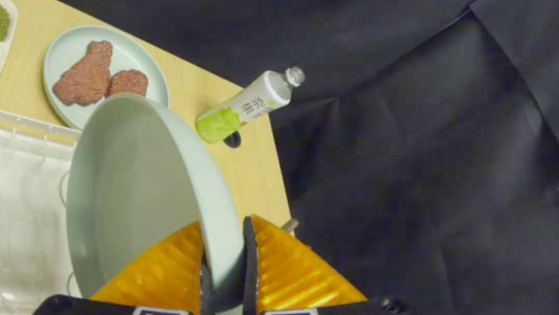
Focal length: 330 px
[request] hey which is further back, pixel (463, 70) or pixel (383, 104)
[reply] Pixel (383, 104)
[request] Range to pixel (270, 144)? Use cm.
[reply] Approximately 75.1 cm
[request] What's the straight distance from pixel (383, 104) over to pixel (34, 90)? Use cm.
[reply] Approximately 90.7 cm
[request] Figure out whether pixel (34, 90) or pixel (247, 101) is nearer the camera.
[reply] Pixel (34, 90)
